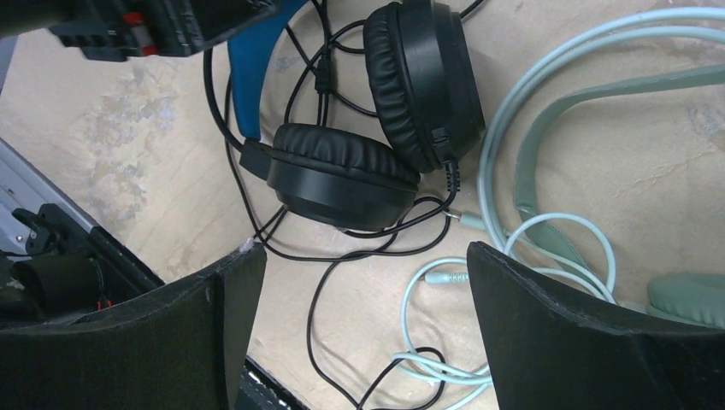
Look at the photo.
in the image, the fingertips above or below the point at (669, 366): Above
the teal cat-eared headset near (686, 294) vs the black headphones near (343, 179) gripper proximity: The black headphones
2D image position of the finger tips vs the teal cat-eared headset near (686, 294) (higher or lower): Higher
